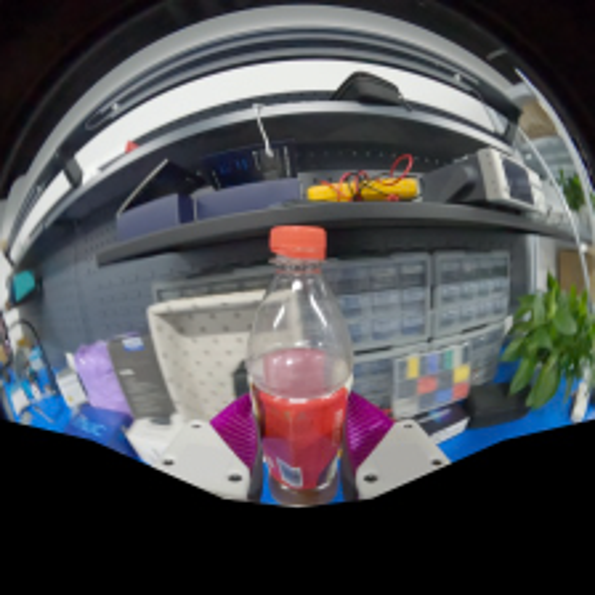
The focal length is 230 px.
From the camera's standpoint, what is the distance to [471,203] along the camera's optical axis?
0.288 m

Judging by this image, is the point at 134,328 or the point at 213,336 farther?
the point at 134,328

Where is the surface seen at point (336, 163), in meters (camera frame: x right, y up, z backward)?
(0.091, 0.328, -0.502)

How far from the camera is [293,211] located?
9.86 inches

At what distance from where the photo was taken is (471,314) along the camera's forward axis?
16.55 inches

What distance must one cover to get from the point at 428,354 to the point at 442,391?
0.323 ft

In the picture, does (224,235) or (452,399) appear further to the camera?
(452,399)

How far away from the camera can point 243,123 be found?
32.6 cm

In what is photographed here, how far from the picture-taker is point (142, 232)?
315mm

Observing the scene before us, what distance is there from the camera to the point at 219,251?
0.560m

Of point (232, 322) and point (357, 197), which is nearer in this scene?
point (357, 197)

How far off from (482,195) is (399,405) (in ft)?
1.364

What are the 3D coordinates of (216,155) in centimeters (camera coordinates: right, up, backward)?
(-16.1, 27.4, -37.0)

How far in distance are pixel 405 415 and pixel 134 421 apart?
0.630 meters

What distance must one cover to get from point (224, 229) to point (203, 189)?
0.278 m

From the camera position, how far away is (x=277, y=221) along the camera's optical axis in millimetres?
255

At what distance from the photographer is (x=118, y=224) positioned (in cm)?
31.0

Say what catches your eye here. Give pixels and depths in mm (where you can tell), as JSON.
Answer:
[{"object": "bottle", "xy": [298, 386]}, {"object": "green plant", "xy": [551, 346]}, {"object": "dark shelf", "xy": [357, 216], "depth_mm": 252}]
